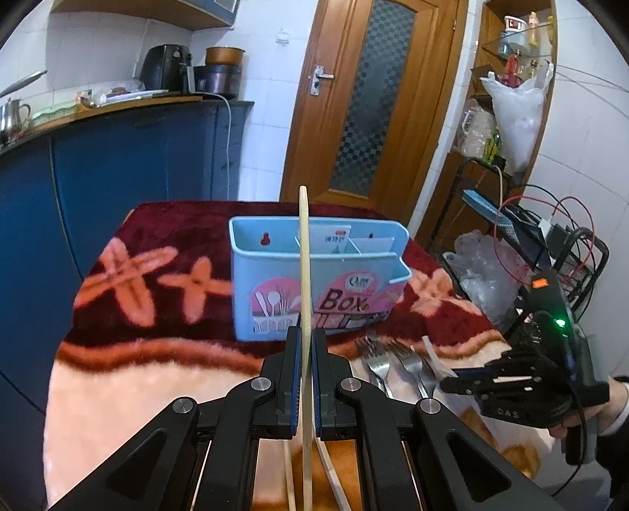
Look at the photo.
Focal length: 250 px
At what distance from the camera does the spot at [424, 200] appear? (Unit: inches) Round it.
56 in
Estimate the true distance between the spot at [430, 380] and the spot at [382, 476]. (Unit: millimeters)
224 mm
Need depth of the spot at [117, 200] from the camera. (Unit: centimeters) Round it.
57 cm
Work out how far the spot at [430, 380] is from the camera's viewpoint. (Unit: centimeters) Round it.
22 cm
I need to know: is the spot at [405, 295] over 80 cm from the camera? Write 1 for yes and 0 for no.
0
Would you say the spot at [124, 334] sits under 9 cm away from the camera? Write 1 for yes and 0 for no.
0
